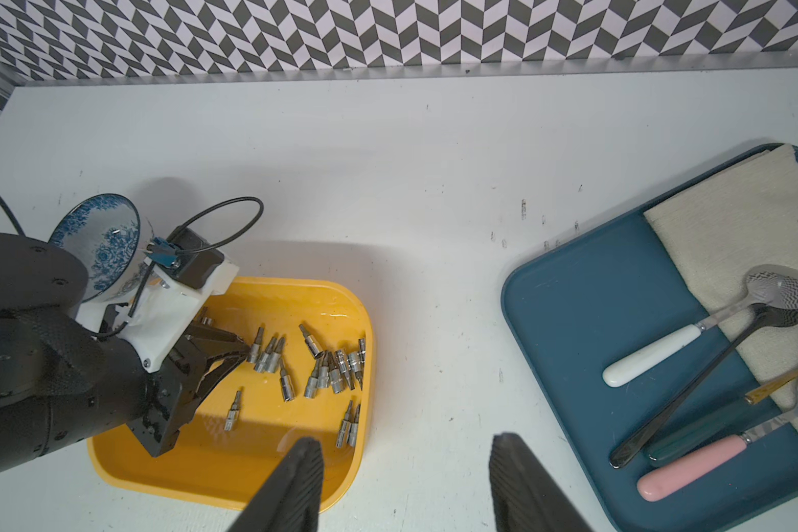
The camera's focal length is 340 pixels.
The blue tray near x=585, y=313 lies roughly 28.9 cm from the fingertips.
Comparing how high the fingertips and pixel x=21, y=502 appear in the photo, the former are higher.
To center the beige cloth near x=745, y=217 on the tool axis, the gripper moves 32.4 cm right and 2.6 cm down.
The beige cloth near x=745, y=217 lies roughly 39.5 cm from the fingertips.
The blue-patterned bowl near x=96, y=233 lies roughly 44.8 cm from the fingertips.
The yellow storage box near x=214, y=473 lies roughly 28.4 cm from the fingertips.
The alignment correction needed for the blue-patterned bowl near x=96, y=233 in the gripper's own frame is 32.7 cm left and 7.6 cm down.
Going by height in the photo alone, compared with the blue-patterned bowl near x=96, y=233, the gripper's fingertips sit lower.
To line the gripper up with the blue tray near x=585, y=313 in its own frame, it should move 18.8 cm right and 10.3 cm down.
